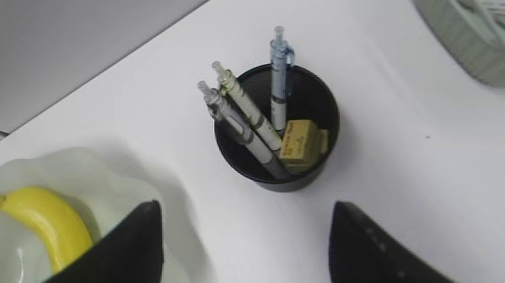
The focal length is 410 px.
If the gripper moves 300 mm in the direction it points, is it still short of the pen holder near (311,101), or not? no
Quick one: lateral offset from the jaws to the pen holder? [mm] 51 right
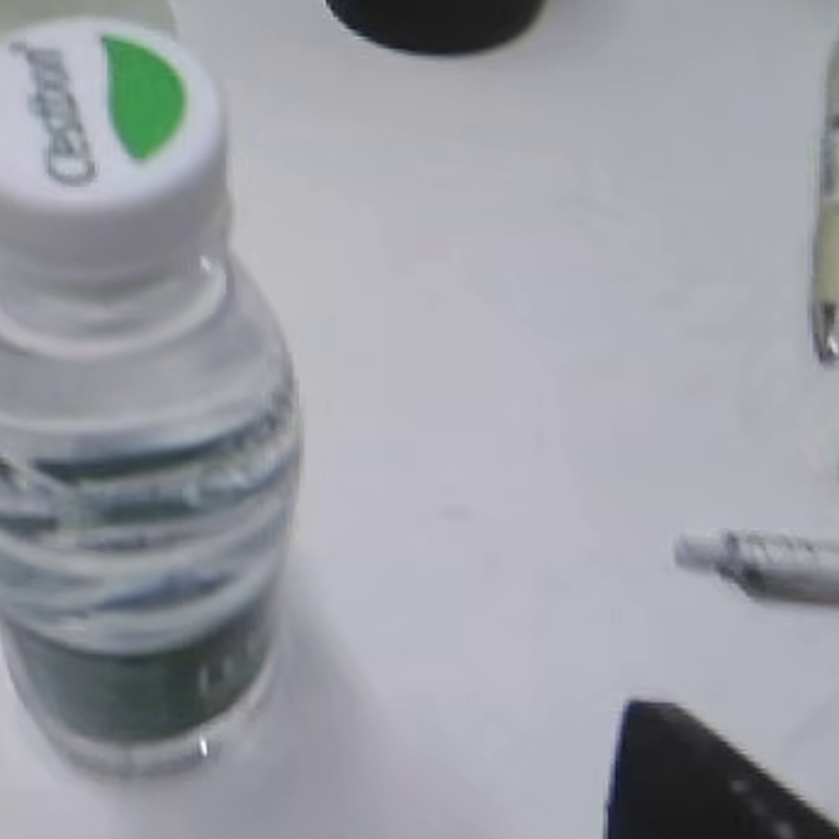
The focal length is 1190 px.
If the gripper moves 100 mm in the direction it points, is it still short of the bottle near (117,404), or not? no
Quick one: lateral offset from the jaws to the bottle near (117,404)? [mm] 22 left
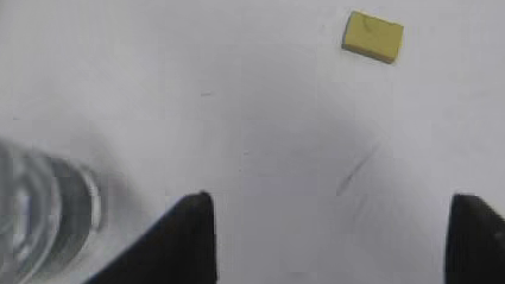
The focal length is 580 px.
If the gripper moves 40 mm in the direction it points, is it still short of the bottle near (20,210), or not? yes
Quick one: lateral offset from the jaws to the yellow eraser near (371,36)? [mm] 26 right
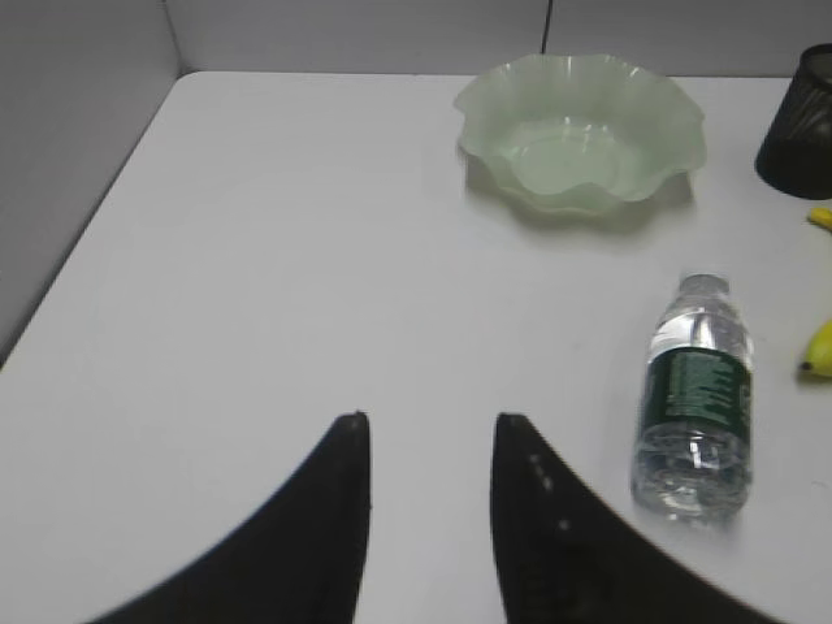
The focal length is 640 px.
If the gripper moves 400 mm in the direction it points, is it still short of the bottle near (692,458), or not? no
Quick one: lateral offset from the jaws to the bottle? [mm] 141 right
